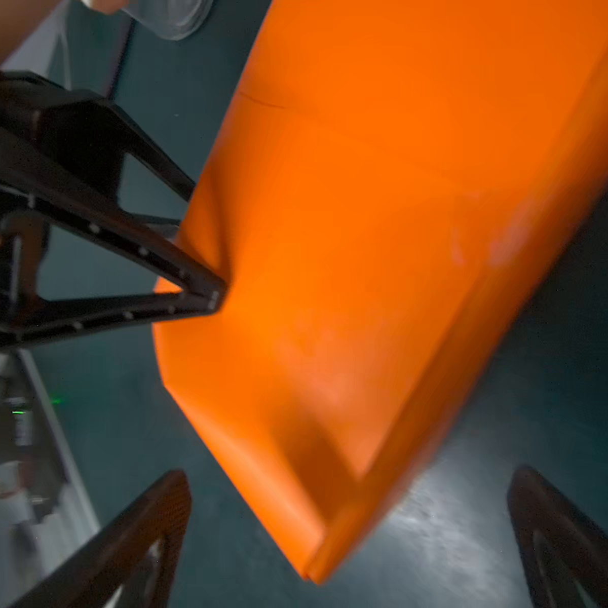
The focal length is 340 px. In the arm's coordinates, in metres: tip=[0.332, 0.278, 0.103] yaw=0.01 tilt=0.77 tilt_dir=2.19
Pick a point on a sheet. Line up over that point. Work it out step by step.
Sheet: at (399, 237)
Going straight down, the gripper lands at: (428, 431)
Error right in the picture ≈ 0.018 m (measured in the arm's xy plane; from this camera angle, the point appears left of the landing spot)
Error up in the picture ≈ 0.067 m
Picture right, in the arm's axes = (cos(yaw), sin(yaw)) = (cos(0.01), sin(0.01)) = (1.000, 0.010)
Picture up, in the arm's axes = (-sin(yaw), cos(yaw)) = (-0.010, 1.000)
Move = error right * picture right + error up * picture up = 0.018 * (1.000, 0.010) + 0.067 * (-0.010, 1.000) = (0.017, 0.067) m
Goal = tip + move = (0.332, 0.278) + (0.017, 0.067) = (0.349, 0.345) m
Distance to move = sqrt(0.017^2 + 0.067^2) = 0.069 m
Lined up already (within 0.02 m)? 0.069 >= 0.02, so no
